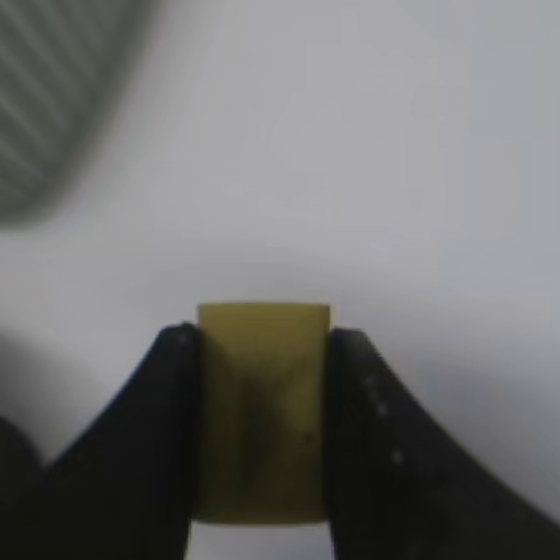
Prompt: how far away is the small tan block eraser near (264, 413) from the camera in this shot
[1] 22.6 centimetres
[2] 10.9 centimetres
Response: 2

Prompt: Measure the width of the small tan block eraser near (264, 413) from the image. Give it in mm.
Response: 18 millimetres

